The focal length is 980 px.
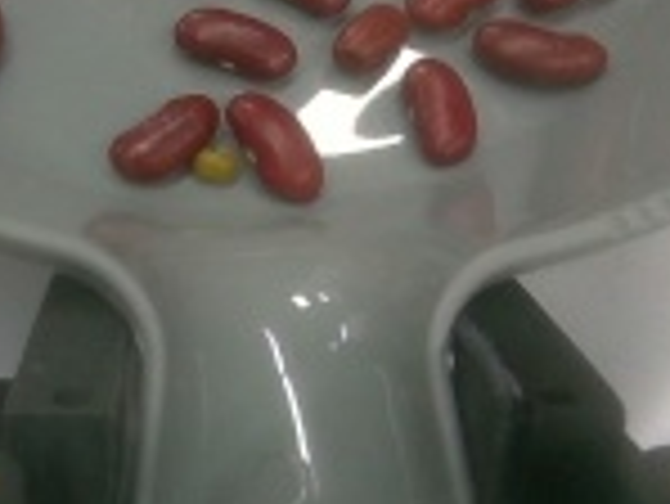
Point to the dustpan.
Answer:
(308,132)

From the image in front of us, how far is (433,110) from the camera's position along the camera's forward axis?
7.06 inches

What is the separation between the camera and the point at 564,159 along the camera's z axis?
17.8 centimetres

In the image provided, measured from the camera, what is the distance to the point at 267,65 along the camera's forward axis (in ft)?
0.588

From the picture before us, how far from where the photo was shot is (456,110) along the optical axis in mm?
179

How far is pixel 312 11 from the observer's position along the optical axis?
0.191m
